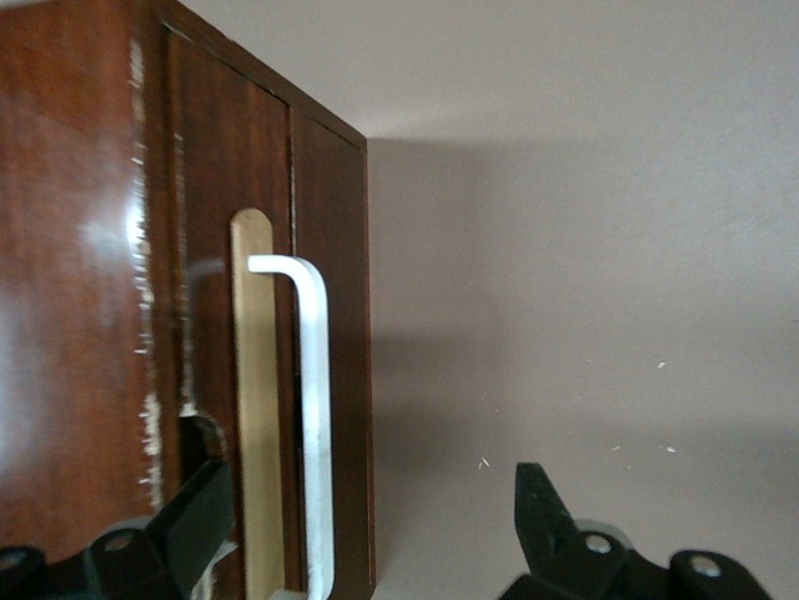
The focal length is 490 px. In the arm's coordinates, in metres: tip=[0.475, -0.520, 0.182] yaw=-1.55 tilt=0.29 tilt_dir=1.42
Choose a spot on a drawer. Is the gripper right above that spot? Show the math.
Drawer: at (269, 399)
Spot straight below the gripper: (465, 381)
Offset right in the image ≈ -0.059 m
Offset up in the image ≈ 0.020 m, ignoring height (the point only appears below the landing spot because of the viewpoint)
Image right, in the arm's axes = (cos(yaw), sin(yaw)) = (cos(-1.55), sin(-1.55)) = (0.021, -1.000)
Image up, in the arm's axes = (-sin(yaw), cos(yaw)) = (1.000, 0.021)
Move = offset right × image right + offset up × image up = -0.059 × (0.021, -1.000) + 0.020 × (1.000, 0.021) = (0.019, 0.059) m
Goal = tip + move = (0.475, -0.520) + (0.019, 0.059) = (0.494, -0.461) m
Distance to move = √(0.019² + 0.059²) = 0.062 m
Lined up (within 0.02 m)? 0.062 ≥ 0.02, so no
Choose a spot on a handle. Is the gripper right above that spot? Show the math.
Handle: at (312, 411)
Spot straight below the gripper: (465, 381)
Offset right in the image ≈ -0.037 m
Offset up in the image ≈ 0.017 m, ignoring height (the point only appears below the landing spot because of the viewpoint)
Image right, in the arm's axes = (cos(yaw), sin(yaw)) = (cos(-1.55), sin(-1.55)) = (0.021, -1.000)
Image up, in the arm's axes = (-sin(yaw), cos(yaw)) = (1.000, 0.021)
Move = offset right × image right + offset up × image up = -0.037 × (0.021, -1.000) + 0.017 × (1.000, 0.021) = (0.016, 0.037) m
Goal = tip + move = (0.475, -0.520) + (0.016, 0.037) = (0.491, -0.483) m
Distance to move = √(0.016² + 0.037²) = 0.040 m
Lined up (within 0.02 m)? 0.040 ≥ 0.02, so no
